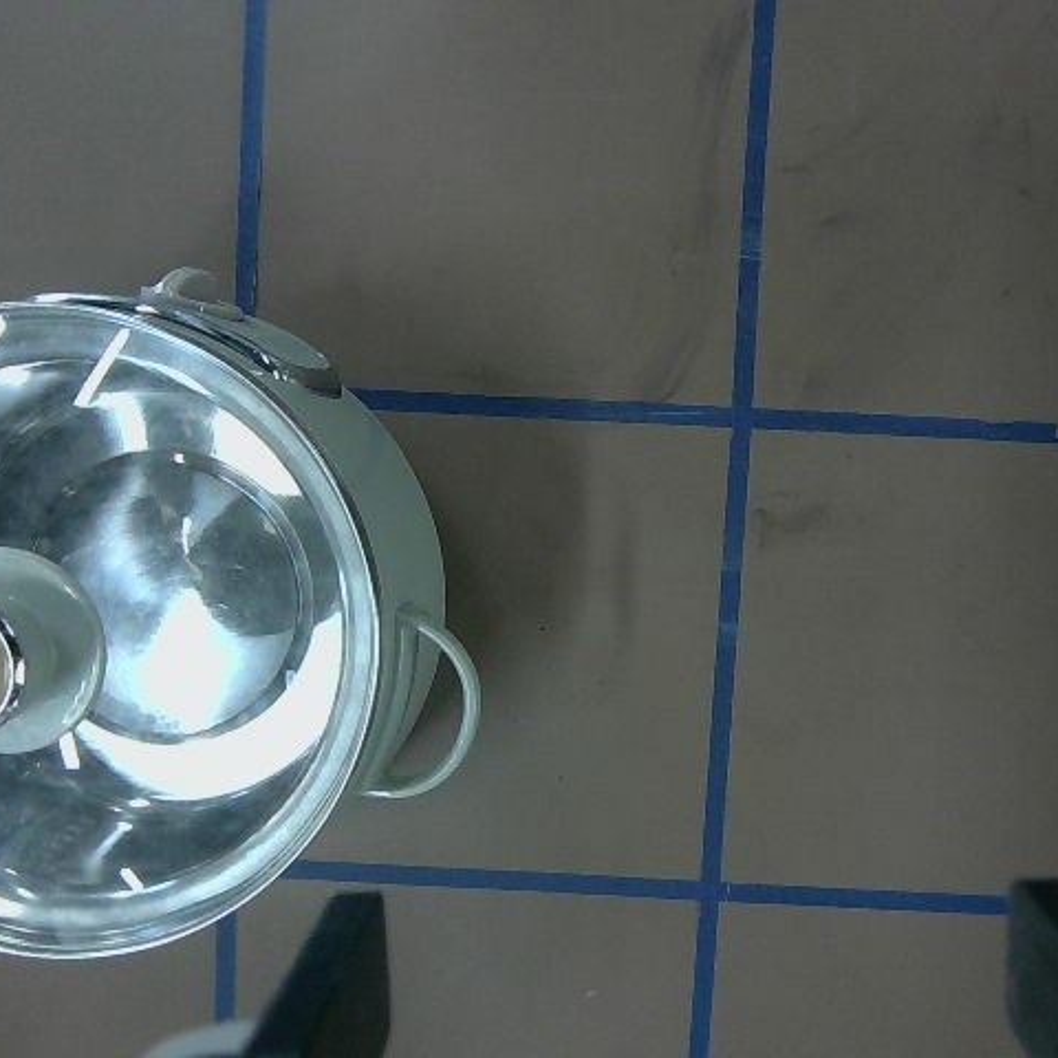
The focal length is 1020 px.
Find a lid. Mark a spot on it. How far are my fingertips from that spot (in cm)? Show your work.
Where the fingertips would meet: pixel (690, 905), depth: about 16.0 cm
Lid: pixel (139, 622), depth: about 43.6 cm
Ahead = object depth - fingertip depth = 43.6 - 16.0 = 27.6 cm
Right of the fingertips: about -21.7 cm
Down from the fingertips: about -1.7 cm
Straight-line distance = sqrt(ahead^2 + right^2 + down^2) = sqrt(27.6^2 + (-21.7)^2 + (-1.7)^2) = 35.2 cm
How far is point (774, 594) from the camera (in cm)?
49.4
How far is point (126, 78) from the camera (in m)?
0.479
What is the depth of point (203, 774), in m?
0.427
